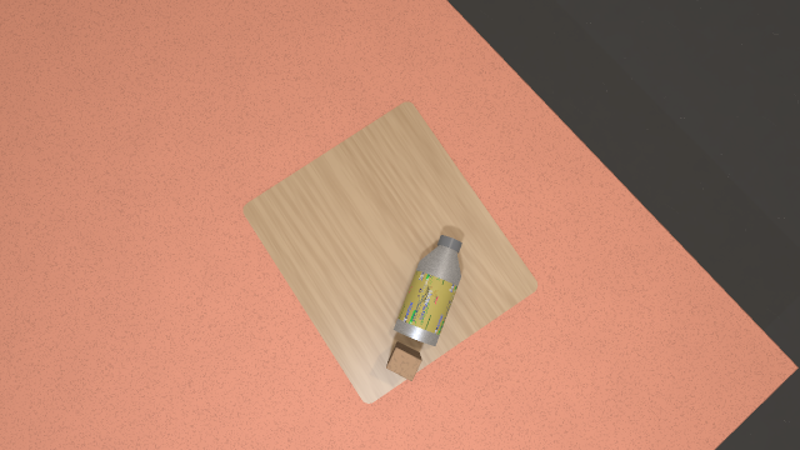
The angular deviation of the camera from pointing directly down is 8 degrees.
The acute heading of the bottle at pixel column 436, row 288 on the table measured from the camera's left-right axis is 69 degrees.
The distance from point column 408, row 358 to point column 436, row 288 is 0.100 meters.
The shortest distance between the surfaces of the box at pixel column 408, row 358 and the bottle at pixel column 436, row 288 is 0.013 meters.
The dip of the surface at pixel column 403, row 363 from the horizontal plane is 0 degrees.
